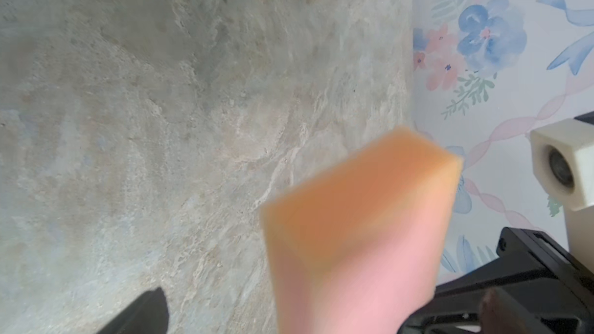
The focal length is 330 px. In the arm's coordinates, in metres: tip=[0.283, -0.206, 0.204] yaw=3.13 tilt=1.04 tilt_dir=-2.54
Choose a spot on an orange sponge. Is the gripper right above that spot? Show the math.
Orange sponge: at (371, 271)
Where the gripper would land: (65, 218)
Gap right in the picture ≈ 0.028 m
Gap up in the picture ≈ 0.002 m
Picture right, in the arm's axes = (cos(yaw), sin(yaw)) = (cos(3.13), sin(3.13)) = (-1.000, 0.012)
Picture up, in the arm's axes = (-sin(yaw), cos(yaw)) = (-0.012, -1.000)
Move = gap right × picture right + gap up × picture up = 0.028 × (-1.000, 0.012) + 0.002 × (-0.012, -1.000) = (-0.028, -0.002) m
Target = tip + move = (0.283, -0.206) + (-0.028, -0.002) = (0.255, -0.208) m
Length of the move = √((-0.028)² + (-0.002)²) = 0.028 m
Lined up (within 0.02 m)? 0.028 ≥ 0.02, so no
